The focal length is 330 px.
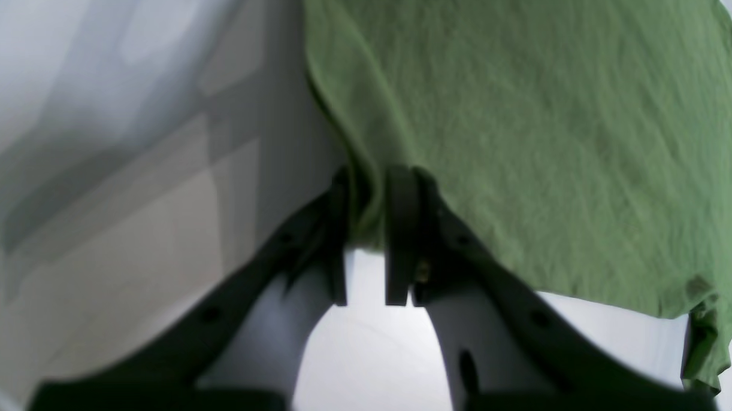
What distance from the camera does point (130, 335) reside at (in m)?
0.089

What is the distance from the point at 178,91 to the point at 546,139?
171 millimetres

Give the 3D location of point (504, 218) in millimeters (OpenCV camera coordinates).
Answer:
(70, 7, 161)

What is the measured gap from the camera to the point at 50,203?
81 millimetres

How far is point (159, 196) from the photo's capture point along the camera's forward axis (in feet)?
0.301

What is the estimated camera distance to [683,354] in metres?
0.284

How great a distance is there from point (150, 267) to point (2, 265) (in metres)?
0.030

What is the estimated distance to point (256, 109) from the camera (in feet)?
0.344

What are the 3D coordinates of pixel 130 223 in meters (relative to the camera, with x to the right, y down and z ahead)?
(-0.063, 0.005, 0.089)

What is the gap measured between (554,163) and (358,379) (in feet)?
0.497

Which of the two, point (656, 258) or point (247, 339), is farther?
point (656, 258)

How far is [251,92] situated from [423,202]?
0.064m

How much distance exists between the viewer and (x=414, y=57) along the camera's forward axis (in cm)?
13.7

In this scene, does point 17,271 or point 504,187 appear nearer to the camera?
point 17,271

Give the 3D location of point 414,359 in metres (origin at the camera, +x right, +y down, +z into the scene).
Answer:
(0.021, 0.066, 0.137)

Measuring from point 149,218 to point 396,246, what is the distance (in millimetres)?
68

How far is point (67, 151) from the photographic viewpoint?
0.271ft

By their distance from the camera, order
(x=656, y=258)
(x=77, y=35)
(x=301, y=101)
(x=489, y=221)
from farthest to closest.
1. (x=656, y=258)
2. (x=489, y=221)
3. (x=301, y=101)
4. (x=77, y=35)

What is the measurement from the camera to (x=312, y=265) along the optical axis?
0.082 m

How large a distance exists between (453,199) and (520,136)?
0.182 ft

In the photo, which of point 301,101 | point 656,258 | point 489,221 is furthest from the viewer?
point 656,258

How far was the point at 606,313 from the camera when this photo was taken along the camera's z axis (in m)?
0.211

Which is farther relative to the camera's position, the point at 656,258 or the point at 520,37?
the point at 656,258
